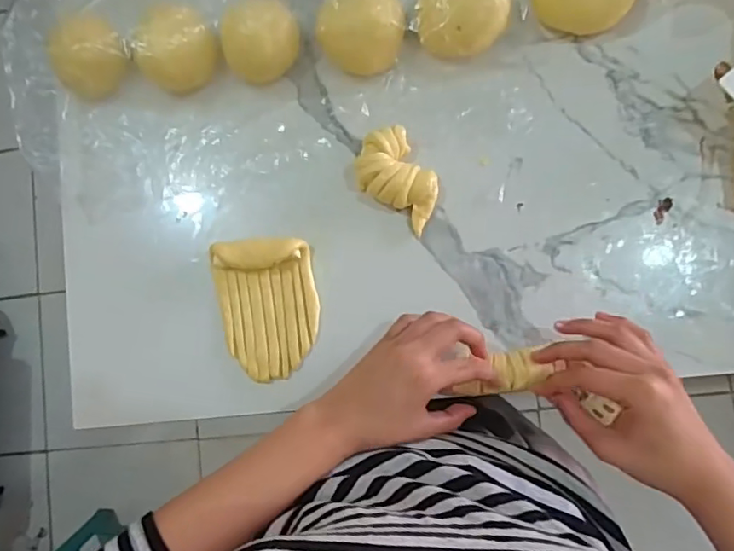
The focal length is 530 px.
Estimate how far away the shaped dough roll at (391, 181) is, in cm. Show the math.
Edge pixels: (362, 142), (436, 202)
Actual span ≈ 7.9 cm
Span in the image = sqrt((436 - 362)^2 + (202 - 142)^2) = 95 px
Depth = focal length * actual span / span in the image = 530 * 7.9 / 95 = 44.1 cm
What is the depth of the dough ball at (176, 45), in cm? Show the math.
Edge pixels: (175, 5), (175, 95)
Actual span ≈ 8.0 cm
Span in the image = 95 - 5 = 90 px
Depth = focal length * actual span / span in the image = 530 * 8.0 / 90 = 47.1 cm
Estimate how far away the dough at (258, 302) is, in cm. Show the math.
Edge pixels: (264, 238), (264, 383)
Actual span ≈ 12.5 cm
Span in the image = 383 - 238 = 145 px
Depth = focal length * actual span / span in the image = 530 * 12.5 / 145 = 45.7 cm
